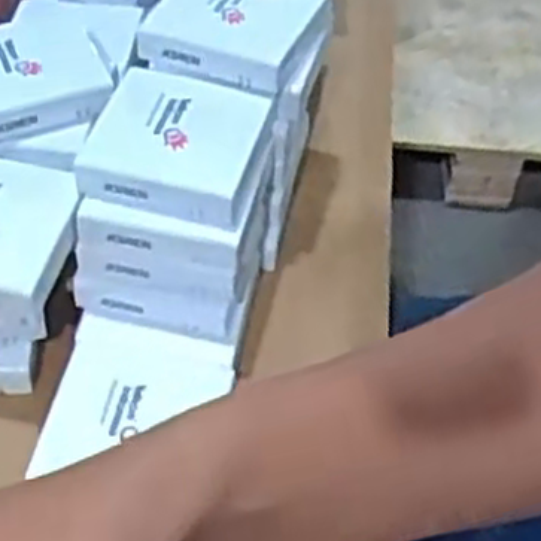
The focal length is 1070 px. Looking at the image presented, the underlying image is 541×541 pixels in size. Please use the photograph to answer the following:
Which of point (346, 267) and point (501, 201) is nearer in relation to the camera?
point (346, 267)

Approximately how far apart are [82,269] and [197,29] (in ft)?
0.47

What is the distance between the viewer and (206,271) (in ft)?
1.78

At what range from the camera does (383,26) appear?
2.696ft

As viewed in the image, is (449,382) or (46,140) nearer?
(449,382)

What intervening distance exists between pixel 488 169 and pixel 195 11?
1171mm

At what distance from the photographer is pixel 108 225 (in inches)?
21.27

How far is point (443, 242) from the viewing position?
1632mm

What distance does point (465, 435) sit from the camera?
1.282 ft

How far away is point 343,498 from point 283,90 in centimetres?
26.1

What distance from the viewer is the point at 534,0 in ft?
6.08

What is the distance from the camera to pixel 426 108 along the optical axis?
167.5 centimetres

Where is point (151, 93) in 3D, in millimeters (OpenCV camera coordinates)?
(-64, -96, 568)

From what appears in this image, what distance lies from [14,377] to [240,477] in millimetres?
241

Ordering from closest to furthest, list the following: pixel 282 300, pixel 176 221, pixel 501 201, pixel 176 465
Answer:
pixel 176 465, pixel 176 221, pixel 282 300, pixel 501 201

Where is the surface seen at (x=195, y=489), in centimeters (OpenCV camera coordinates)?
(-2.4, 6.8, 34.6)

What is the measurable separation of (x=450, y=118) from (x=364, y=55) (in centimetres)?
92.4

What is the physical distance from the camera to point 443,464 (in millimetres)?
388

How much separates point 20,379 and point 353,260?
0.696 feet

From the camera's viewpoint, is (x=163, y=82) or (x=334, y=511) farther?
(x=163, y=82)

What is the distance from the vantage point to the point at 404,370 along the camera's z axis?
1.288 feet

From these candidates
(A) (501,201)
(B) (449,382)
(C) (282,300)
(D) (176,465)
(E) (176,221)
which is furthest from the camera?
(A) (501,201)

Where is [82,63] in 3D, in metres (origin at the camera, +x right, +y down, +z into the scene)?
(-0.106, -0.117, 0.593)
